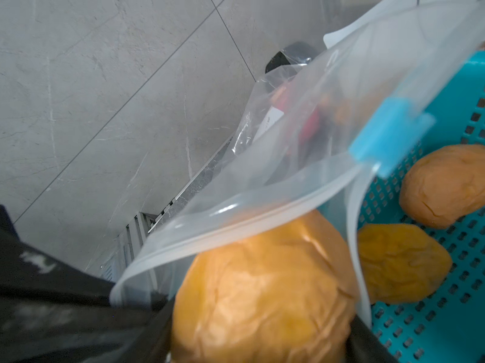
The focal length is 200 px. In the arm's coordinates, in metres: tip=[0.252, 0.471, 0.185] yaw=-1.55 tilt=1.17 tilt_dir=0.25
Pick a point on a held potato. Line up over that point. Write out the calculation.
Held potato: at (265, 298)
Spot straight below the gripper: (262, 297)
Gap right in the picture ≈ 0.019 m
Gap up in the picture ≈ -0.005 m
Picture right, in the arm's axes = (cos(yaw), sin(yaw)) = (cos(-1.55), sin(-1.55)) = (0.021, -1.000)
Picture up, in the arm's axes = (-sin(yaw), cos(yaw)) = (1.000, 0.021)
Move = gap right × picture right + gap up × picture up = 0.019 × (0.021, -1.000) + (-0.005) × (1.000, 0.021) = (-0.005, -0.019) m
New position = tip + move = (0.252, 0.471) + (-0.005, -0.019) = (0.247, 0.452) m
Distance to move = √((-0.005)² + (-0.019)²) = 0.01965 m
Already lined up (within 0.02 m)? 0.01965 < 0.02, so yes
